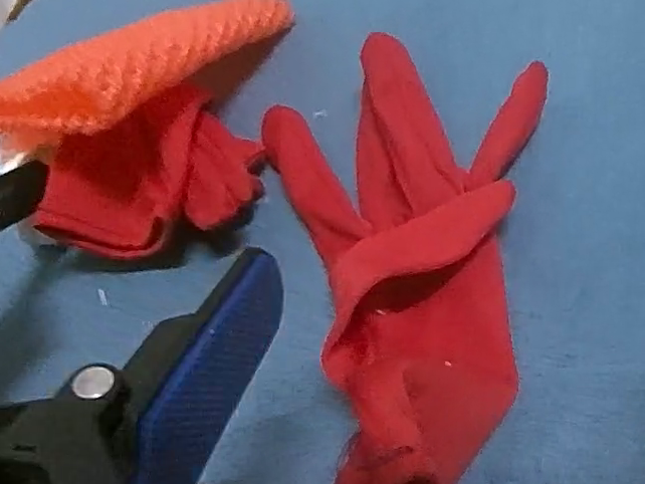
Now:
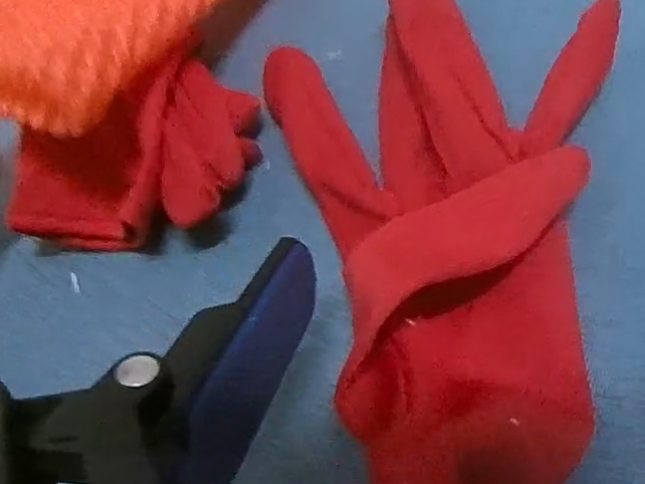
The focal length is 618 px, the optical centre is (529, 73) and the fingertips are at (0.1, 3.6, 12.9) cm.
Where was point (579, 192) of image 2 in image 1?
[507, 215]
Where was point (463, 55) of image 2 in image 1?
[422, 114]
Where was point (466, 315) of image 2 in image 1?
[422, 306]
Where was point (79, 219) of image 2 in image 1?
[112, 237]
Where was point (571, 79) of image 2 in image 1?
[506, 131]
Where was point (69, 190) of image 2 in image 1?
[104, 210]
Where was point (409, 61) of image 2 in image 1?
[380, 118]
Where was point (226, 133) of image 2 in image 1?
[239, 166]
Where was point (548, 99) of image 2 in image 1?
[488, 147]
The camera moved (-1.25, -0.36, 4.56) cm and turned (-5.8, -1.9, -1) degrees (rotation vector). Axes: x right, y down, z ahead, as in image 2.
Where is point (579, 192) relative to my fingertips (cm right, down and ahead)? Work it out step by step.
In image 1: (507, 215)
Lens distortion: small
Corrected for the turn = (507, 215) rotated by (5.8, 1.9, 1) degrees = (526, 150)
Disparity in x = 526 - 579 = -53 px
Pixels from centre = 526 - 529 = -3 px
Depth = (focal length * move right - pixels from centre * move ahead) / disparity = (618 * (-1.25) - (-3) * 4.56) / (-53) = (-772.5 - (-13.68)) / (-53) = -758.82 / (-53) = 14.3 cm
Right of the camera = (x - centre x) * depth / focal length = (579 - 529) * 14.3 / 618 = 1.2 cm
Down from the camera = (y - centre y) * depth / focal length = (192 - 73) * 14.3 / 618 = 2.8 cm
Offset = (right, down, depth) - fingertips = (1.2, 2.8, 14.3) - (0.1, 3.6, 12.9) = (1.1, -0.8, 1.4) cm
Between the fingers? no
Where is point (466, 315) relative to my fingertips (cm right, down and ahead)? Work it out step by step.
In image 1: (422, 306)
Lens distortion: noticeable, but triangulation still works here
Corrected for the turn = (422, 306) rotated by (5.8, 1.9, 1) degrees = (443, 234)
Disparity in y = 234 - 315 = -81 px
Pixels from centre = 234 - 73 = 161 px
Depth = (focal length * move down - pixels from centre * move ahead) / disparity = (618 * (-0.36) - 161 * 4.56) / (-81) = (-222.48 - 734.16) / (-81) = -956.64 / (-81) = 11.8 cm
Right of the camera ~ -1.3 cm
Down from the camera ~ 4.9 cm
Offset = (right, down, depth) - fingertips = (-1.3, 4.9, 11.8) - (0.1, 3.6, 12.9) = (-1.4, 1.3, -1.1) cm
Between the fingers? yes
